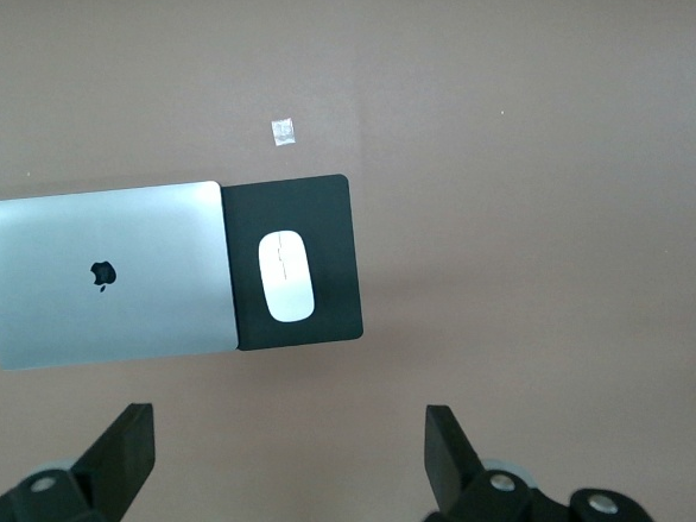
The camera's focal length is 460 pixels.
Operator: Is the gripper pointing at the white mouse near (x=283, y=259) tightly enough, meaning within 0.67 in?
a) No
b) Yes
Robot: a
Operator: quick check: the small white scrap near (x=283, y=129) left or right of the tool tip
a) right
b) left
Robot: b
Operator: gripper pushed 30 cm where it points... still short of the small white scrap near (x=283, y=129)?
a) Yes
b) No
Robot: a
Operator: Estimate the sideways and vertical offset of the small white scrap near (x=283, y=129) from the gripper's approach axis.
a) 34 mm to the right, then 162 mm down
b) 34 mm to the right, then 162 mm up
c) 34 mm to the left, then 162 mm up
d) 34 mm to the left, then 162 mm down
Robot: c
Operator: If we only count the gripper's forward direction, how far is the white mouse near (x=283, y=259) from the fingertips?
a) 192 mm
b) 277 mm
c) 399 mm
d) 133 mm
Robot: c
